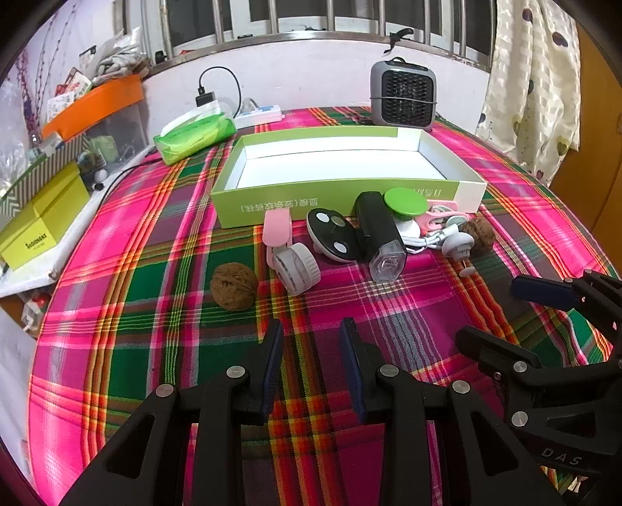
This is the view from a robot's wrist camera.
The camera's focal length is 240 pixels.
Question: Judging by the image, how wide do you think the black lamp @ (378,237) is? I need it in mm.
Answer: Best guess: 23 millimeters.

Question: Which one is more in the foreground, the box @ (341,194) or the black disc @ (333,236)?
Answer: Pretty sure it's the black disc.

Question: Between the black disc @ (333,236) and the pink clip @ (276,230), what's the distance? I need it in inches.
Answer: roughly 1.4 inches

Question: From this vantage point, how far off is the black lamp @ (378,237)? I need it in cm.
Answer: Approximately 13.8 centimeters.

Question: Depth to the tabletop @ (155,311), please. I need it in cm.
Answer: The depth is 14.1 centimeters.

